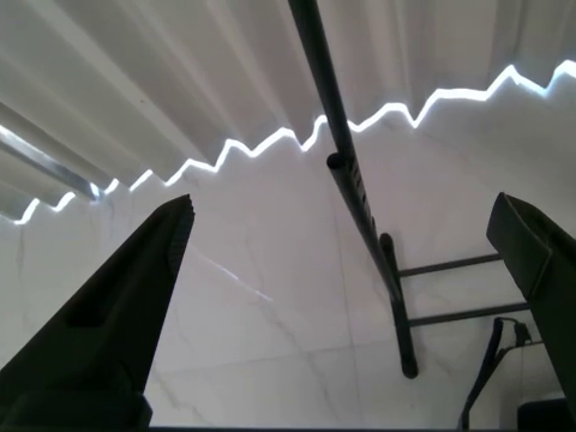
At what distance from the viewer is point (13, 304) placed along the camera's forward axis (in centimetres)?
147.8

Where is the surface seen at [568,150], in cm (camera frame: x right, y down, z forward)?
(81.0, -18.9, 107.5)

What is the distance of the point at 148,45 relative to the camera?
3.425 ft

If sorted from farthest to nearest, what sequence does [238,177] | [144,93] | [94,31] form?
[238,177] → [144,93] → [94,31]

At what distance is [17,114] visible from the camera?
120.3 cm

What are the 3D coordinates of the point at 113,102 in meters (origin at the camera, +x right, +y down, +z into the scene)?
(-0.519, -0.338, 1.190)

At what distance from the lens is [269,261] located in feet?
4.06

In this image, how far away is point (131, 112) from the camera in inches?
48.69

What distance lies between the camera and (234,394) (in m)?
1.11

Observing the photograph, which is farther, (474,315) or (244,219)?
(244,219)

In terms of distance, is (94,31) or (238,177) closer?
(94,31)

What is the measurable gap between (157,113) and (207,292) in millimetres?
585

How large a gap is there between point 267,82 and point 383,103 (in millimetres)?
413

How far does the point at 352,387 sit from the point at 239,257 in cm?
52.2

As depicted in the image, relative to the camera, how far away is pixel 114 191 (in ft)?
5.07

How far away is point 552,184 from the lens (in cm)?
105.6

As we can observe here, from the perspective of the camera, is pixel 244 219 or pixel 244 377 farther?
pixel 244 219

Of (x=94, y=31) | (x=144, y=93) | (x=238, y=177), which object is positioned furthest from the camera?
(x=238, y=177)

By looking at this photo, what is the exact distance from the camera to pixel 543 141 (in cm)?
111.0

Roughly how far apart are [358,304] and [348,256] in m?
0.15

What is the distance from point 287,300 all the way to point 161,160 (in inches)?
27.62

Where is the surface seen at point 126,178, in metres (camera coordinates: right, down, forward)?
(-0.609, -0.142, 1.511)

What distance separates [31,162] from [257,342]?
3.259 feet
